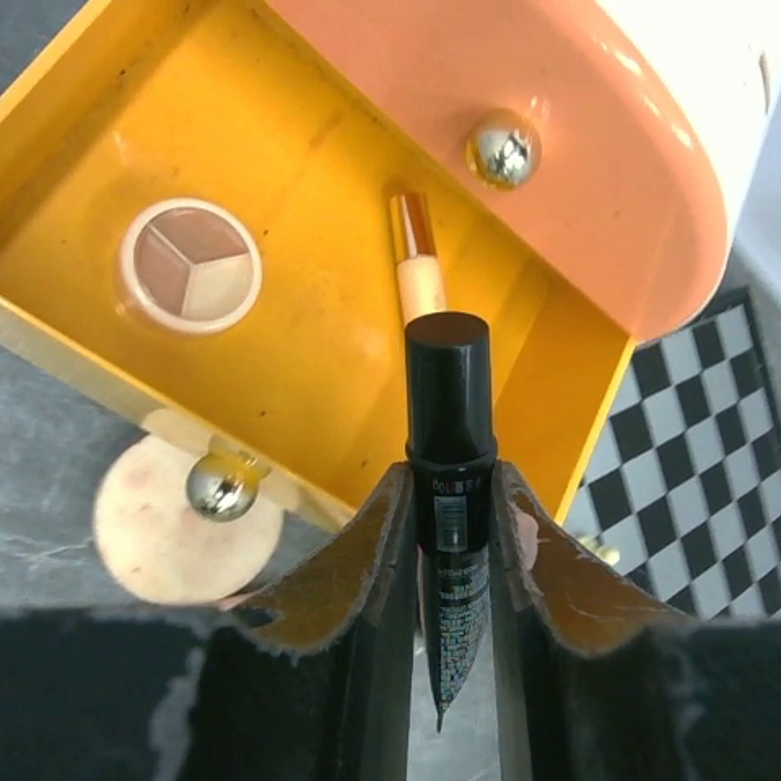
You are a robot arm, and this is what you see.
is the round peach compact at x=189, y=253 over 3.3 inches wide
Nope.
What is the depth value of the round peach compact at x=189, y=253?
About 9.9 inches.
